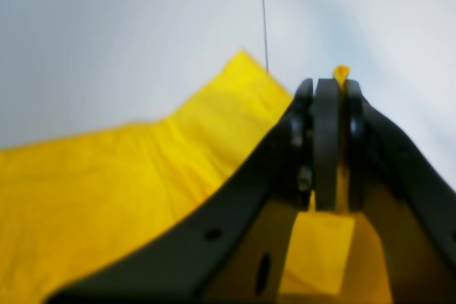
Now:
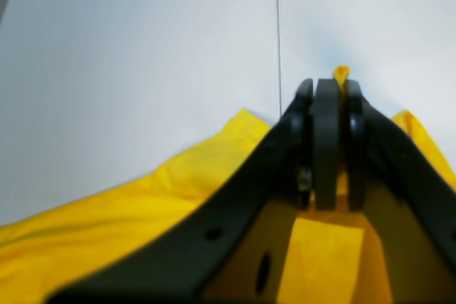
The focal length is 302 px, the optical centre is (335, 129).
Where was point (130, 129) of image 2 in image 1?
[111, 91]
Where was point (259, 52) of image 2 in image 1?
[242, 2]
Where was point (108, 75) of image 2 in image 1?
[83, 34]
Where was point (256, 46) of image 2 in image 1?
out of view
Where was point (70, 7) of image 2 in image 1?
out of view
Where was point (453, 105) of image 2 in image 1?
[455, 54]
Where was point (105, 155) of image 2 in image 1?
[86, 118]
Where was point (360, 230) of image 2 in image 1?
hidden
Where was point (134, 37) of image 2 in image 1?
out of view
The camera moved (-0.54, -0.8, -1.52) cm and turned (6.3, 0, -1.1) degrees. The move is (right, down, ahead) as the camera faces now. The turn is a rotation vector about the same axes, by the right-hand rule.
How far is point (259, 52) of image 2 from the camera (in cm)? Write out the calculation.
In image 1: (242, 2)
Lens distortion: small
Corrected for the turn = (242, 2) rotated by (-6.3, 0, 1.1) degrees = (248, 38)
Parallax in y = 38 - 52 = -14 px
Pixels from centre = 38 - 129 = -91 px
Depth = (focal length * move down - pixels from centre * move ahead) / parallax = (302 * (-0.8) - (-91) * (-1.52)) / (-14) = (-241.6 - 138.32) / (-14) = -379.92 / (-14) = 27.1 cm
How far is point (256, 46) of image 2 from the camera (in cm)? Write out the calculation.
In image 1: out of view, so can't triangulate
Depth by eye ≈ 27.3 cm
